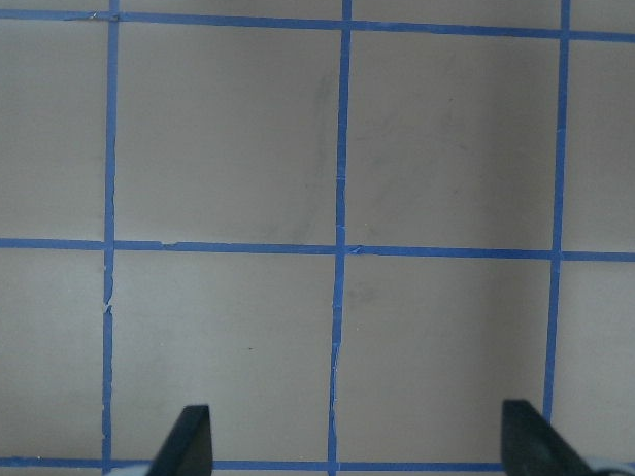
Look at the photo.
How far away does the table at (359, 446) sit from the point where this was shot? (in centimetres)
The depth is 52.6 cm.

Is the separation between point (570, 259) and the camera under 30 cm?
Nope

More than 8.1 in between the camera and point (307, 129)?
Yep

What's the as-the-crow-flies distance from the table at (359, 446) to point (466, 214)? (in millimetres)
Just about 281 mm.

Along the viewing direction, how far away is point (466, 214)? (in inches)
That's 20.5 in.

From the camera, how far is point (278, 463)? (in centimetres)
Around 52.3 cm.

